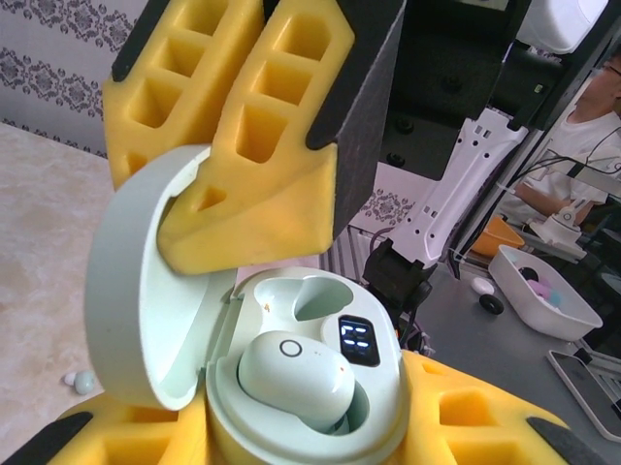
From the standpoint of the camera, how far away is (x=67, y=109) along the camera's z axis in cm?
73.1

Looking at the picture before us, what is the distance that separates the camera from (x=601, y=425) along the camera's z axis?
1.923ft

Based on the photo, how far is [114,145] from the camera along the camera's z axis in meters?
0.081

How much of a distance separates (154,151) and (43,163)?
67.6 centimetres

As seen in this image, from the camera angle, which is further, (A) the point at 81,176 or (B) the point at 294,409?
(A) the point at 81,176

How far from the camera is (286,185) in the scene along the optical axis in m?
0.073

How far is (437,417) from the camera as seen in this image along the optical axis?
0.207 ft

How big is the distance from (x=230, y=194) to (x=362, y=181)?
42 mm

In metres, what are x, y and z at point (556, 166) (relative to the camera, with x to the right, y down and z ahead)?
(0.501, -0.138, 0.750)

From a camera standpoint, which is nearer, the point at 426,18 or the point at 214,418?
the point at 214,418

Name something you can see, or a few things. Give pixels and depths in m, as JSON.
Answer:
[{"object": "lid", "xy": [136, 300], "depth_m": 0.055}, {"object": "open case", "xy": [325, 291], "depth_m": 0.099}]

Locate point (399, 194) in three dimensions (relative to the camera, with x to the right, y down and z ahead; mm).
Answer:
(202, -88, 809)

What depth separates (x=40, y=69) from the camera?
0.695m

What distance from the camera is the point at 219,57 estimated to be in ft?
0.265

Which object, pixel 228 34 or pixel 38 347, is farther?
pixel 38 347

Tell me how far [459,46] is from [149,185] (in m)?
0.090

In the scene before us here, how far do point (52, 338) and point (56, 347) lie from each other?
11 millimetres

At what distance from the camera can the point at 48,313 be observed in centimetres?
39.9
